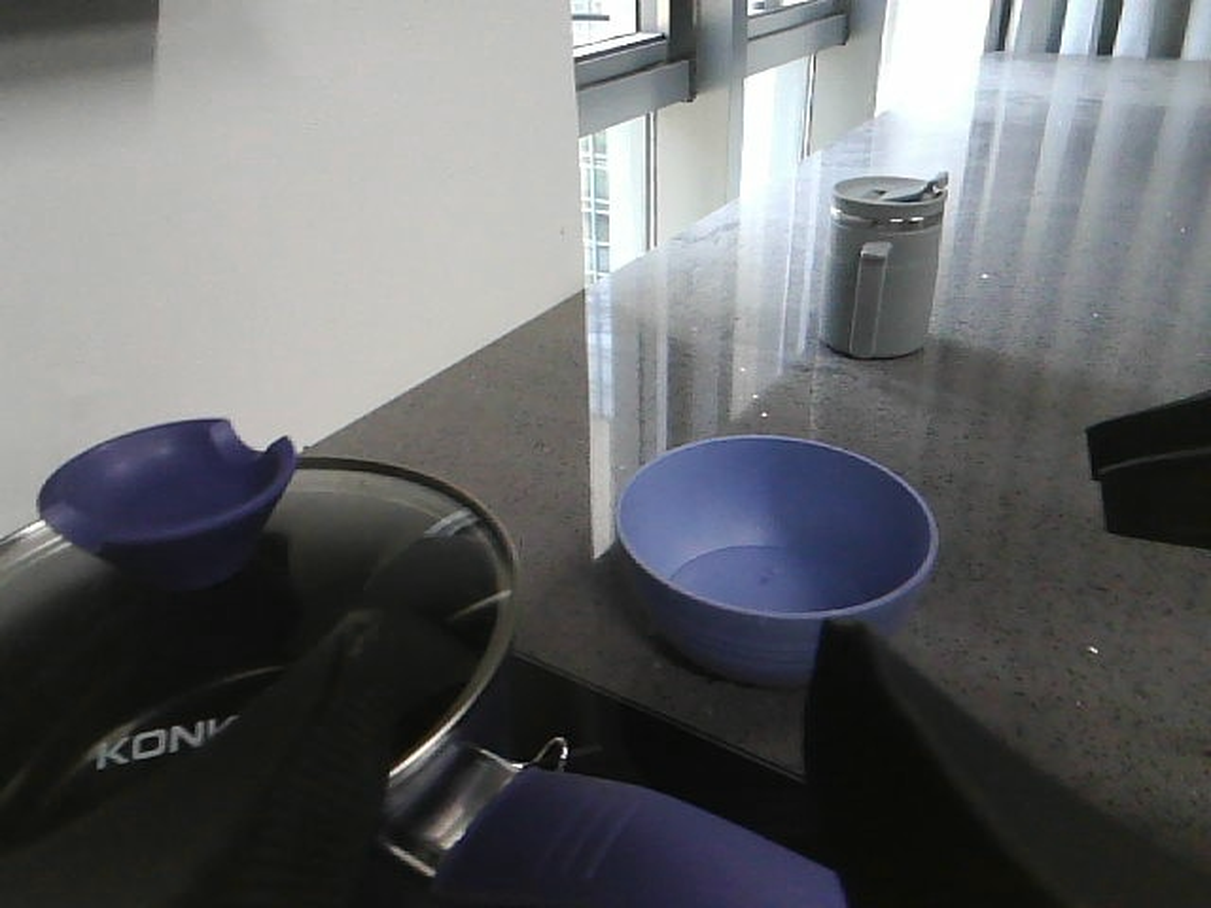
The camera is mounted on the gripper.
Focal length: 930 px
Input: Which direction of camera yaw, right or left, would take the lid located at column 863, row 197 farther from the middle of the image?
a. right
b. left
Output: b
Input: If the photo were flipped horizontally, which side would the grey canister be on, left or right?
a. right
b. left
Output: b
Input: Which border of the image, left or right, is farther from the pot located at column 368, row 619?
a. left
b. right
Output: b
